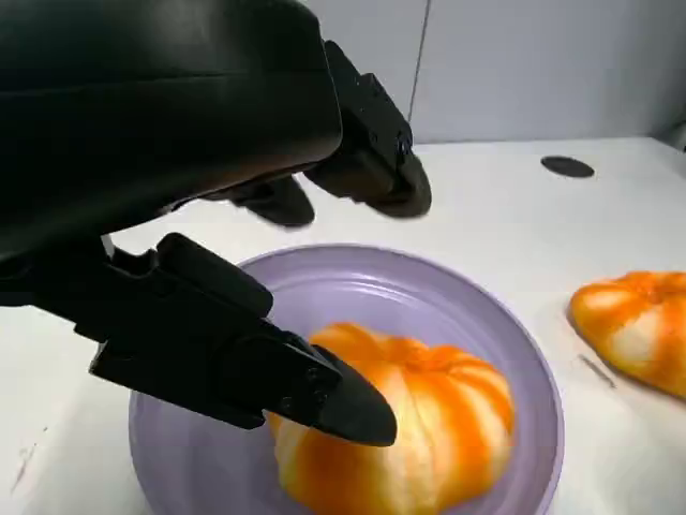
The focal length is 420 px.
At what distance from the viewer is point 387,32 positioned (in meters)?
0.350

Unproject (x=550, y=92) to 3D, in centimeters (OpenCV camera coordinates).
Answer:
(19.3, -16.0, 40.1)

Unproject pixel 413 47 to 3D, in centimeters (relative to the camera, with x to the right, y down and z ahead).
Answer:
(5.5, -18.2, 36.0)

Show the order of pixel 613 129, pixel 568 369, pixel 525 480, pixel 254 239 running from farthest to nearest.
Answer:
1. pixel 613 129
2. pixel 254 239
3. pixel 568 369
4. pixel 525 480

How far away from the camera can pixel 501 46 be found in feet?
1.202

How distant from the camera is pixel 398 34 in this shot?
13.88 inches

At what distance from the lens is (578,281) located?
0.895 ft

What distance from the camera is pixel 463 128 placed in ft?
1.348

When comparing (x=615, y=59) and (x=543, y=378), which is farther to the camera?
(x=615, y=59)

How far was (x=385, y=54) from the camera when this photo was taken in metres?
0.361

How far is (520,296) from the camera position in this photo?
261 mm

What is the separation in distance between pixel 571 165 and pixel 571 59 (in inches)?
3.82

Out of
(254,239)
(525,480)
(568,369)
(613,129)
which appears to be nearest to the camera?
(525,480)

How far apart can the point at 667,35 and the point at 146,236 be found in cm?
48.3

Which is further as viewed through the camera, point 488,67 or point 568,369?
point 488,67

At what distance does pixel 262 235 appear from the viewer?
1.003 feet

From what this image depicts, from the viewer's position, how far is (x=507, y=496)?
15.1 cm

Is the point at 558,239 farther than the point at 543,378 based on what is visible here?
Yes

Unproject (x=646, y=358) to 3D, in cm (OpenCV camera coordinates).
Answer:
(14.5, 4.9, 20.3)

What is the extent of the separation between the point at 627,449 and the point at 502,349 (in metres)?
0.066

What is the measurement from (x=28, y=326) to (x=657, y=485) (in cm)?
31.9

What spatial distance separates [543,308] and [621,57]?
292 millimetres

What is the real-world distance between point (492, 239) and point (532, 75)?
0.189m
